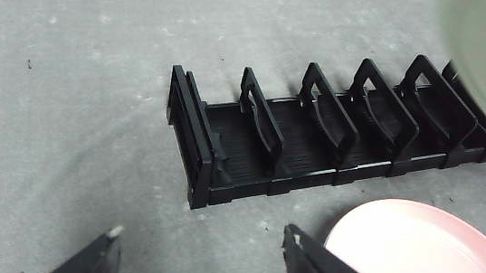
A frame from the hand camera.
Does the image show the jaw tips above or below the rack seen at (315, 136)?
below
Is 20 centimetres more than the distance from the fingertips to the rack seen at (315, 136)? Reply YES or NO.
NO
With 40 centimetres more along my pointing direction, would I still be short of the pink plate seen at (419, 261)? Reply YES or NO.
NO
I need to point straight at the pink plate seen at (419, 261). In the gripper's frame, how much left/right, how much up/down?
20.6 centimetres right, 17.6 centimetres down
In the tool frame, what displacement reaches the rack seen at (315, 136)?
12.3 centimetres right, 8.4 centimetres down, 32.4 centimetres forward
